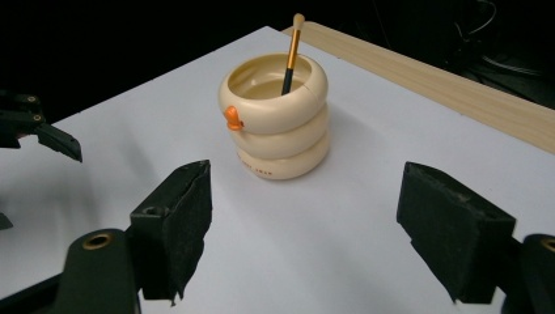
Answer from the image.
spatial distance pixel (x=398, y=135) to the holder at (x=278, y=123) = 16 cm
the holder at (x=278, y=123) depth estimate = 24 cm
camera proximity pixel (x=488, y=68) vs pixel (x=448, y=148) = pixel (x=448, y=148)
